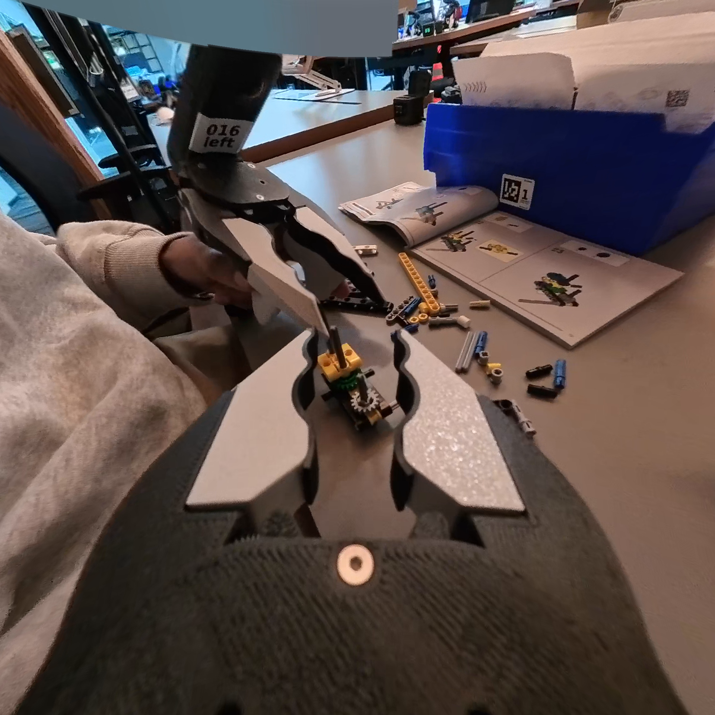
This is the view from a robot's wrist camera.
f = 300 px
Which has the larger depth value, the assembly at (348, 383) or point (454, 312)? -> Point (454, 312) is further away.
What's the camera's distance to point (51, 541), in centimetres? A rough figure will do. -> It's about 12cm away.
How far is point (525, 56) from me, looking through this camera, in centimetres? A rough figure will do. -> Around 25cm.
